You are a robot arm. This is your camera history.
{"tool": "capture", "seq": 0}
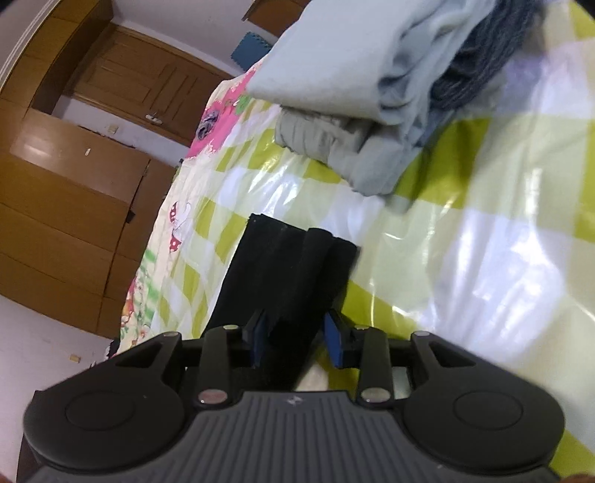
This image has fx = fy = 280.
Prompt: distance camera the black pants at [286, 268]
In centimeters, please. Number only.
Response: 17.6

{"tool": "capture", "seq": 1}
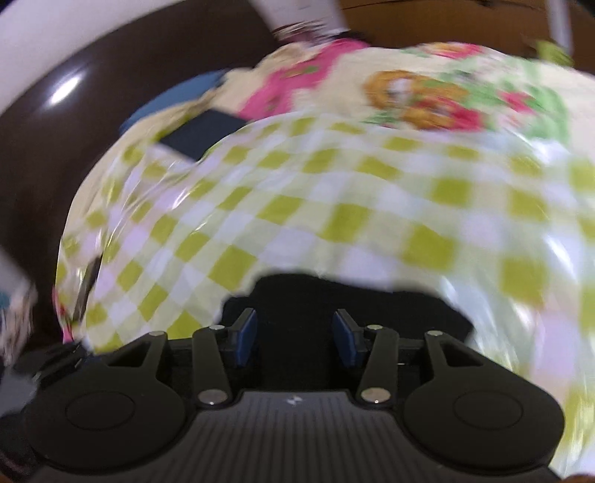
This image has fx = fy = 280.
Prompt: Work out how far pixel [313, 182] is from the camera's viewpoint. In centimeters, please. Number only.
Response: 40.8

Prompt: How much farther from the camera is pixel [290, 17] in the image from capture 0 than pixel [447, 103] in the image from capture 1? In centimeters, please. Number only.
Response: 47.8

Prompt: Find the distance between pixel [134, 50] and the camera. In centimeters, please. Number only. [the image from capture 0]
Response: 184.7

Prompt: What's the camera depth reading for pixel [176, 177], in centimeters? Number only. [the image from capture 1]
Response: 58.1

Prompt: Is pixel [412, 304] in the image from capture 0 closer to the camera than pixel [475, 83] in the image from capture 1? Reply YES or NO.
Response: YES

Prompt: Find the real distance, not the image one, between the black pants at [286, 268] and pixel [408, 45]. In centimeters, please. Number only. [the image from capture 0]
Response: 14.1

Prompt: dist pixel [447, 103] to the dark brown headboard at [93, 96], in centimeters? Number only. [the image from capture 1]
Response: 104.4

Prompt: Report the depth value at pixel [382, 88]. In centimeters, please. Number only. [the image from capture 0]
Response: 8.6

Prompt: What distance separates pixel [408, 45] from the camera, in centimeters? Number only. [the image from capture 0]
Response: 7.6

